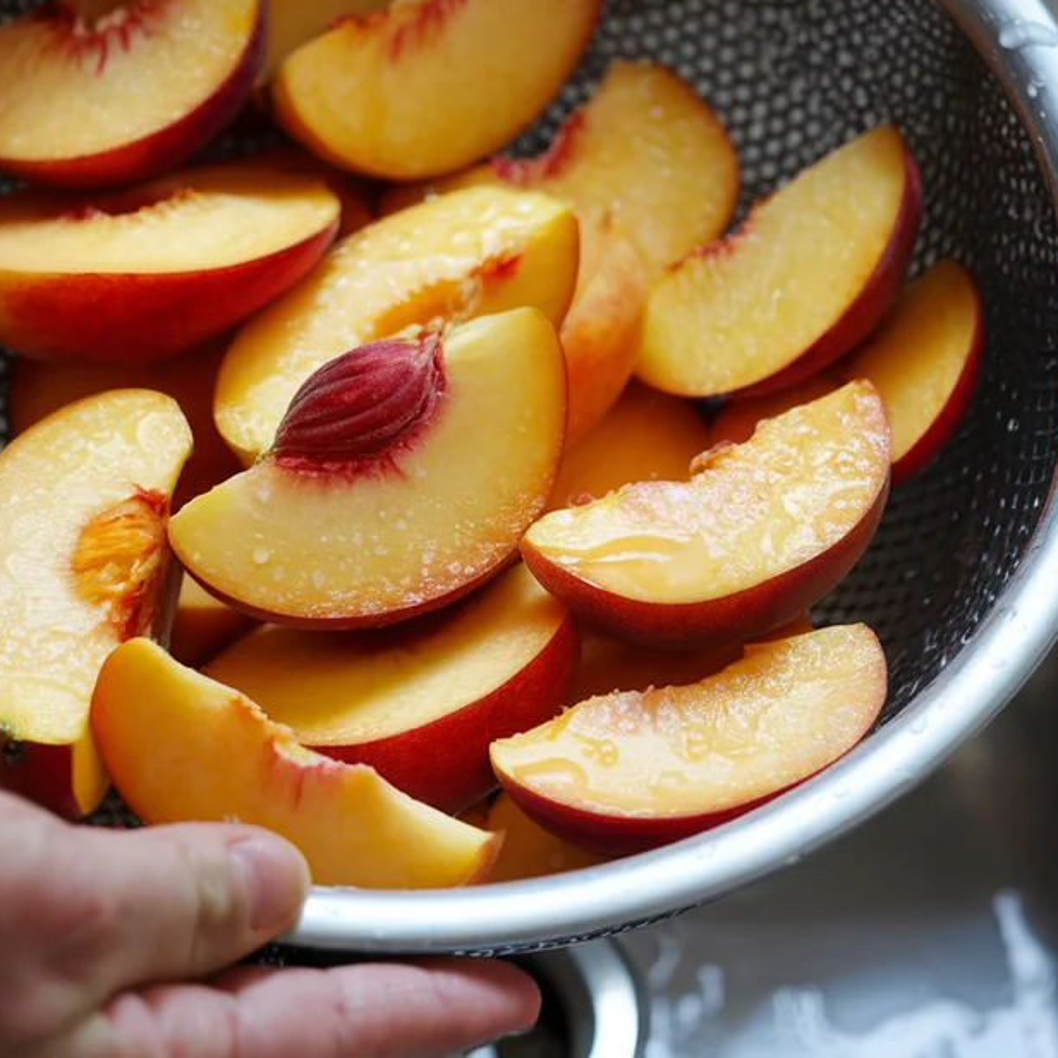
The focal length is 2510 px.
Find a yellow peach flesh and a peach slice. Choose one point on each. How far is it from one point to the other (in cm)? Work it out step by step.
Yellow peach flesh: pixel (267, 778), depth ≈ 38.6 cm
Peach slice: pixel (50, 589), depth ≈ 40.9 cm
Gap across the image ≈ 4.5 cm
Depth gap = 40.9 - 38.6 = 2.3 cm
Straight-line distance = sqrt(gap across the image^2 + depth gap^2) = sqrt(4.5^2 + 2.3^2) = 5.1 cm
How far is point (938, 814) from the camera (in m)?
0.53
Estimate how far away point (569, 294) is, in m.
0.45
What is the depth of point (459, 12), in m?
0.48
